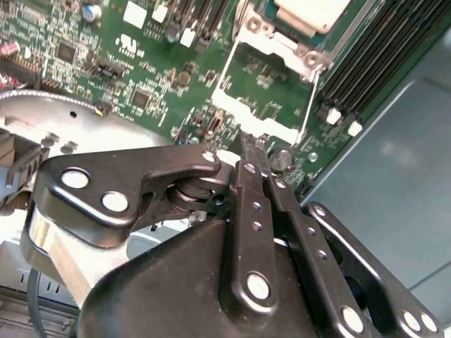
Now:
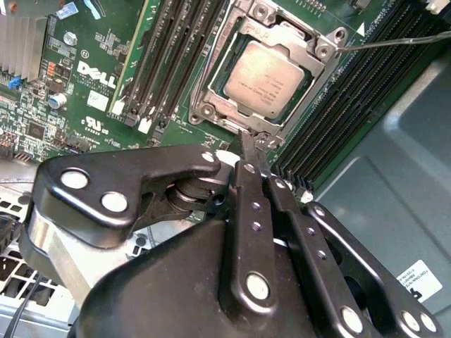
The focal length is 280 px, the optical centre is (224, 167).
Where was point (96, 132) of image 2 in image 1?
[130, 55]
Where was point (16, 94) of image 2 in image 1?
[47, 7]
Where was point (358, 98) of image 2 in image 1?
[417, 11]
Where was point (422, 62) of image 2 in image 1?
out of view
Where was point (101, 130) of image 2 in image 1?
[136, 52]
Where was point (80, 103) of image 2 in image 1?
[116, 17]
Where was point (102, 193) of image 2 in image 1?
on the gripper
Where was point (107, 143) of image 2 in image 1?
[141, 67]
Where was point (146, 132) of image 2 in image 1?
[188, 45]
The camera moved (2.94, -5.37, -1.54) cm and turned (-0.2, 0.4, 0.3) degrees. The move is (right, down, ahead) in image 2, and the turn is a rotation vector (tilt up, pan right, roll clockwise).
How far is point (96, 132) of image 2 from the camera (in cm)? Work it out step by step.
Same point in image 1: (130, 55)
Lens distortion: small
With the camera's turn undone = (130, 55) rotated by (0.2, -0.4, -0.3) degrees = (127, 54)
Parallax in y = 54 - 132 = -78 px
Pixels from centre = 54 - 167 = -113 px
Depth = (focal length * move down - pixels from centre * move ahead) / parallax = (280 * (-5.37) - (-113) * (-1.54)) / (-78) = (-1503.6 - 174.02) / (-78) = -1677.62 / (-78) = 21.5 cm
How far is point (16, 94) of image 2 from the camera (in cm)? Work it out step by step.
Same point in image 1: (47, 7)
Lens distortion: small
With the camera's turn undone = (47, 7) rotated by (0.2, -0.4, -0.3) degrees = (43, 6)
Parallax in y = 6 - 94 = -88 px
Pixels from centre = 6 - 167 = -161 px
Depth = (focal length * move down - pixels from centre * move ahead) / parallax = (280 * (-5.37) - (-161) * (-1.54)) / (-88) = (-1503.6 - 247.94) / (-88) = -1751.54 / (-88) = 19.9 cm
